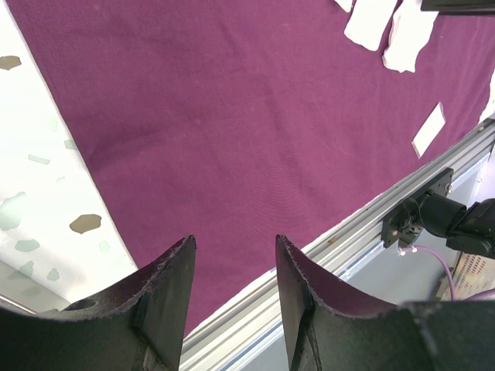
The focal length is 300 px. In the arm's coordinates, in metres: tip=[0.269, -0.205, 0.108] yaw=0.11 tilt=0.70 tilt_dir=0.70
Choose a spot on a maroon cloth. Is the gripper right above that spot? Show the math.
Maroon cloth: pixel (233, 123)
Going straight down, the gripper lands at: (164, 172)
Error right in the picture ≈ 0.058 m
Error up in the picture ≈ 0.027 m
Picture right, in the arm's axes = (cos(yaw), sin(yaw)) = (cos(0.11), sin(0.11)) = (0.994, 0.110)
Picture up, in the arm's axes = (-sin(yaw), cos(yaw)) = (-0.110, 0.994)
Move = error right × picture right + error up × picture up = 0.058 × (0.994, 0.110) + 0.027 × (-0.110, 0.994) = (0.055, 0.033) m
Target = tip + move = (0.269, -0.205) + (0.055, 0.033) = (0.324, -0.172) m
Length of the move = √(0.055² + 0.033²) = 0.064 m
Lined up (within 0.02 m)? 0.064 ≥ 0.02, so no
